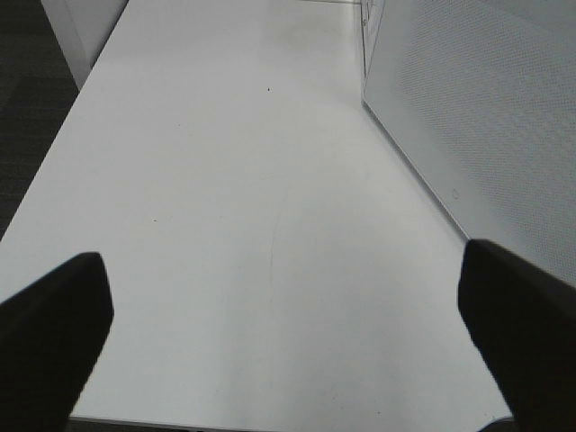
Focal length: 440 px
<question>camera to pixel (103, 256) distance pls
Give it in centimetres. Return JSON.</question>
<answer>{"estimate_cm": 40.5}</answer>
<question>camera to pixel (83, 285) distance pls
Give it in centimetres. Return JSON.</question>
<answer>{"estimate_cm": 10.7}</answer>
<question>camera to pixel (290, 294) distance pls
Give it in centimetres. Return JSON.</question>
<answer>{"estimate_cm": 38.8}</answer>
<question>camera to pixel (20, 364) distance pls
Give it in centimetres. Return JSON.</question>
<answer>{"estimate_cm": 8.3}</answer>
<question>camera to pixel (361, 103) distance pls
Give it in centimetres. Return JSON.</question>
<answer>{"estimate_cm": 54.7}</answer>
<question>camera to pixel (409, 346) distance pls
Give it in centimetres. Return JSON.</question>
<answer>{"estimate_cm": 36.5}</answer>
